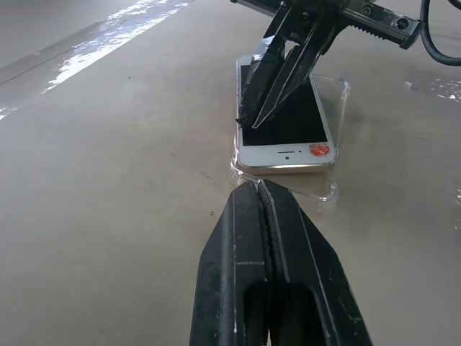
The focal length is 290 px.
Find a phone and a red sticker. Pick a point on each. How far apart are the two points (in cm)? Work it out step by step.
Phone: pixel (285, 147), depth ≈ 16.8 cm
Red sticker: pixel (318, 149), depth ≈ 16.6 cm
Gap across the image ≈ 1.9 cm
Depth gap = 16.8 - 16.6 = 0.2 cm
Distance = √(gap across the image² + depth gap²) = √(1.9² + 0.2²) = 1.9 cm
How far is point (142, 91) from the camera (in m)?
0.218
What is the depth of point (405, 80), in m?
0.243
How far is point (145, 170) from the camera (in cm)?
16.7
